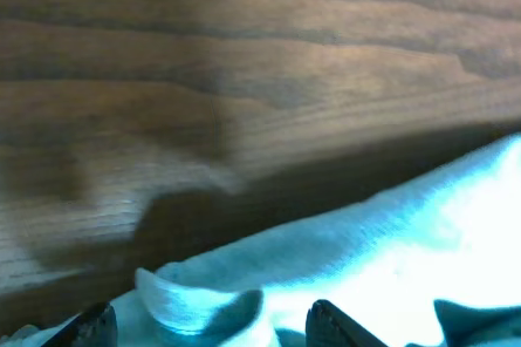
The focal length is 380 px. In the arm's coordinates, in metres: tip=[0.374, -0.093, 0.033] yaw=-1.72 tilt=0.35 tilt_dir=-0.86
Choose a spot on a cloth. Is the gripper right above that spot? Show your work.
Cloth: at (463, 239)
Going straight down, the gripper lands at: (196, 290)
Error right in the picture: about 0.091 m
Error up in the picture: about 0.011 m
Picture right, in the arm's axes = (cos(yaw), sin(yaw)) = (cos(-1.72), sin(-1.72)) = (-0.149, -0.989)
Picture up, in the arm's axes = (-sin(yaw), cos(yaw)) = (0.989, -0.149)
Move = error right * picture right + error up * picture up = 0.091 * (-0.149, -0.989) + 0.011 * (0.989, -0.149) = (-0.003, -0.092) m
New position = tip + move = (0.374, -0.093) + (-0.003, -0.092) = (0.371, -0.185) m
Length of the move = sqrt((-0.003)^2 + (-0.092)^2) = 0.092 m
Lined up (within 0.02 m)? 0.092 >= 0.02, so no
